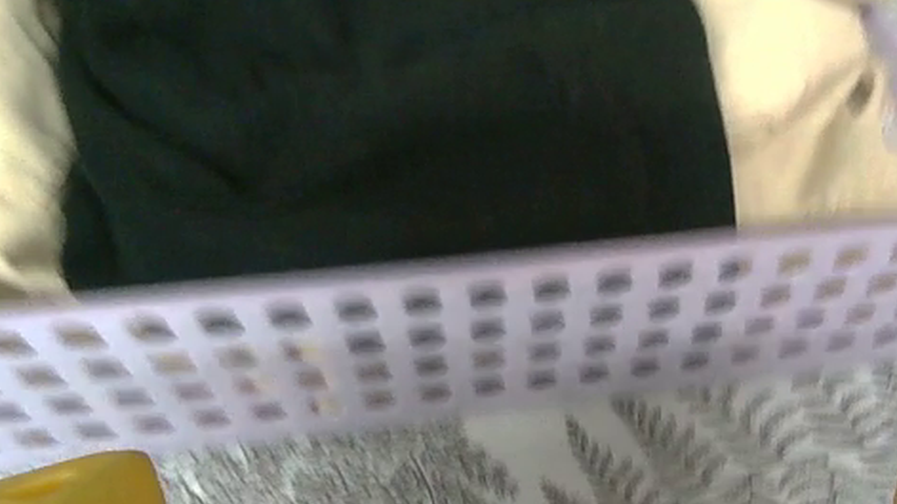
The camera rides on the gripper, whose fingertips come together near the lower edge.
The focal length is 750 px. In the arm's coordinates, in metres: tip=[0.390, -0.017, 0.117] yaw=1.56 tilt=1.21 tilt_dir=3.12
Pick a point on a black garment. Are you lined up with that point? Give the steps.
Black garment: at (378, 23)
Where the gripper would land if lowered straight down: below the image
Error right in the image ≈ -0.038 m
Error up in the image ≈ 0.138 m
Image right, in the arm's axes = (cos(yaw), sin(yaw)) = (cos(1.56), sin(1.56)) = (0.011, 1.000)
Image up, in the arm's axes = (-sin(yaw), cos(yaw)) = (-1.000, 0.011)
Move = error right · image right + error up · image up = -0.038 · (0.011, 1.000) + 0.138 · (-1.000, 0.011) = (-0.138, -0.036) m
Target = tip + move = (0.390, -0.017) + (-0.138, -0.036) = (0.252, -0.053) m
Length of the move = √((-0.138)² + (-0.036)²) = 0.143 m
Lined up (within 0.02 m)? 0.143 ≥ 0.02, so no
